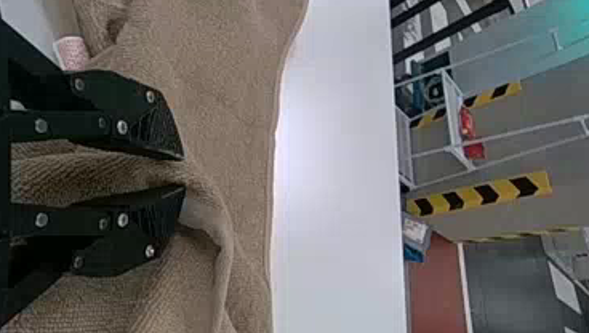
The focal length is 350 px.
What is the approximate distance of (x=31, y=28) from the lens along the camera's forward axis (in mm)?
207

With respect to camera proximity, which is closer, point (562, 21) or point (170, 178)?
point (170, 178)

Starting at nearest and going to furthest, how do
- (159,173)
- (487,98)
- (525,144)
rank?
(159,173)
(525,144)
(487,98)

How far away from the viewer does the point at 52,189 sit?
0.17 metres

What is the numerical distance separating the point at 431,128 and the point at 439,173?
1.147 feet

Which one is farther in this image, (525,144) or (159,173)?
(525,144)

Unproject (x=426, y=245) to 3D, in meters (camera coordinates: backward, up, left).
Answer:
(-2.013, -0.466, -0.775)

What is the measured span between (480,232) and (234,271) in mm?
2617

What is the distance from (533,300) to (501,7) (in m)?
3.78

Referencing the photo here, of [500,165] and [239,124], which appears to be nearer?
[239,124]

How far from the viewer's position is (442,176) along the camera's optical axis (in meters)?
2.13

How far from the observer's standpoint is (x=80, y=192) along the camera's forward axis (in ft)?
0.59

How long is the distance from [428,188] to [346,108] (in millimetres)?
1922

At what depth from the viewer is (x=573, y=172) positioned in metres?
1.68

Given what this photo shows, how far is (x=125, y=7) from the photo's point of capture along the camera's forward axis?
23.4 cm

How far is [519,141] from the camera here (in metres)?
1.92

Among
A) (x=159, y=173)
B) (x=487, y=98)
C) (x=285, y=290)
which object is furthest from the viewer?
(x=487, y=98)

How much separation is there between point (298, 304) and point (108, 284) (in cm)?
16.1

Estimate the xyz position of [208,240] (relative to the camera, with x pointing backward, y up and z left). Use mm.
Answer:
(-226, -48, 55)

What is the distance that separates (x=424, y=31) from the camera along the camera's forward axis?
11.871 ft

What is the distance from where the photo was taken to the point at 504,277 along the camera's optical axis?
11.411 feet

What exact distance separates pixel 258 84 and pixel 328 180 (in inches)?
5.08

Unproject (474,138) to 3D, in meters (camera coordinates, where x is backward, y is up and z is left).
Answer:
(-1.959, 0.160, -1.029)
